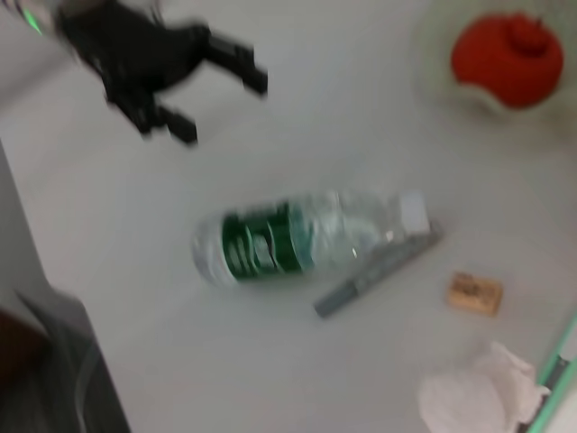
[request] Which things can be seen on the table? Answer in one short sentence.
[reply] There is a plastic bottle, a grey marker-like stick, a small tan block, a crumpled white item, a green strip-like object and a pale bowl with a round item in it.
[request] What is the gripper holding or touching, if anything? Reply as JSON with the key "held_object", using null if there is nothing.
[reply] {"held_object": null}
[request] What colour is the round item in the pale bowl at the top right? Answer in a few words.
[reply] Red
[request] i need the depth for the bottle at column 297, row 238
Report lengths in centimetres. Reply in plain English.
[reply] Looks like 38.0 cm.
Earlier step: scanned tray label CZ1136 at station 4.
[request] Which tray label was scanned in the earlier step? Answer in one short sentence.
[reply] The scanned tray label was CZ1136.
